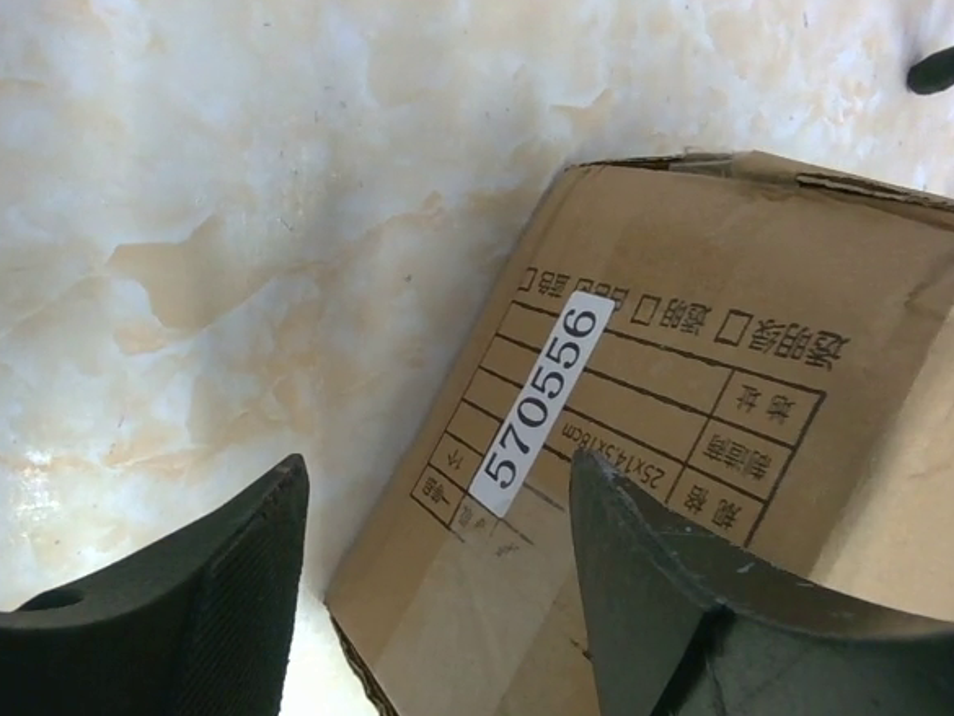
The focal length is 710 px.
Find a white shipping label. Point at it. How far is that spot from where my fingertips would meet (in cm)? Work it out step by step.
Where the fingertips would meet: pixel (443, 468), depth ~ 14.9 cm
White shipping label: pixel (530, 416), depth ~ 20.7 cm
Ahead = object depth - fingertip depth = 20.7 - 14.9 = 5.8 cm
Right of the fingertips ~ 2.5 cm
Down from the fingertips ~ -0.8 cm
Straight-line distance = sqrt(ahead**2 + right**2 + down**2) = sqrt(5.8**2 + 2.5**2 + (-0.8)**2) = 6.4 cm
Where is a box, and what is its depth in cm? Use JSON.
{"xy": [775, 327], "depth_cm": 15.8}
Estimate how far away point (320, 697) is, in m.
0.263
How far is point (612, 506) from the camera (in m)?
0.114
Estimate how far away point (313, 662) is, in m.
0.256
